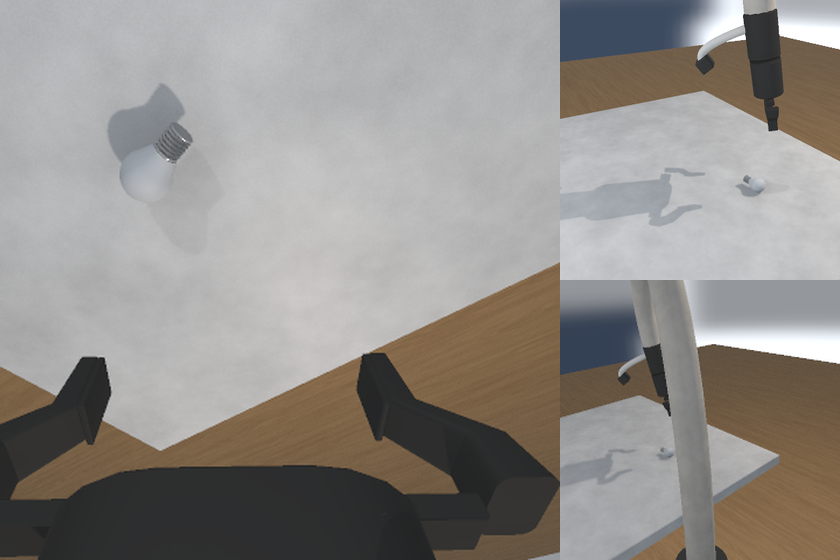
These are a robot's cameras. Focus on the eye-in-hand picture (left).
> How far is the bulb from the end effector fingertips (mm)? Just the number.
116
